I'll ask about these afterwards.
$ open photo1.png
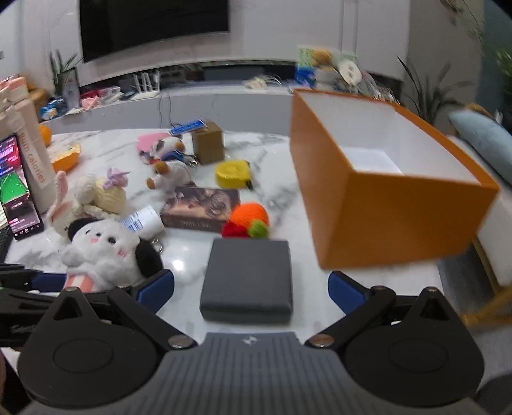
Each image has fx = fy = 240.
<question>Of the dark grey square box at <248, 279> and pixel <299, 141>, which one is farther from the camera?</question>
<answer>Pixel <299, 141>.</answer>
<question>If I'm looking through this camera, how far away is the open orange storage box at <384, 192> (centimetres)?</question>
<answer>Approximately 16.0 centimeters.</answer>
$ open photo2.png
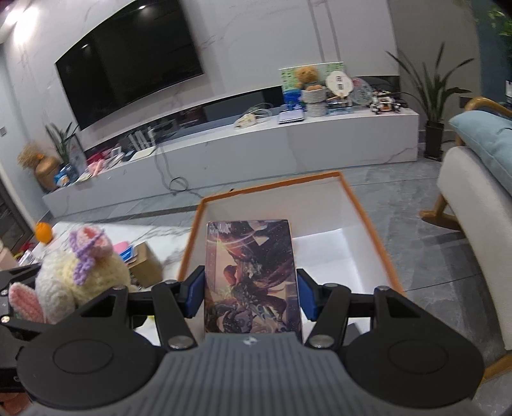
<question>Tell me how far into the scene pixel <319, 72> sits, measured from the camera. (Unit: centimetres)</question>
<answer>Approximately 118.9 centimeters.</answer>
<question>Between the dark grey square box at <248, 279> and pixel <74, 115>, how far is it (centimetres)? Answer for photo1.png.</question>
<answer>Approximately 199.7 centimeters.</answer>
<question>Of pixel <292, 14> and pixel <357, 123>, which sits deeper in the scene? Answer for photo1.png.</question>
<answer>Pixel <292, 14>.</answer>
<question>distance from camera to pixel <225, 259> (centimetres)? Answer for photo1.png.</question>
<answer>Approximately 19.2 centimeters.</answer>
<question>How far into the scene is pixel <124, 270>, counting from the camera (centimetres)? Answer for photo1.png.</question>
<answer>Approximately 16.3 centimeters.</answer>
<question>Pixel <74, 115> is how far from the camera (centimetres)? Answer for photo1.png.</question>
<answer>Approximately 136.5 centimeters.</answer>
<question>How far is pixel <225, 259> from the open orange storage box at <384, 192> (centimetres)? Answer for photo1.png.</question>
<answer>Approximately 13.5 centimeters.</answer>
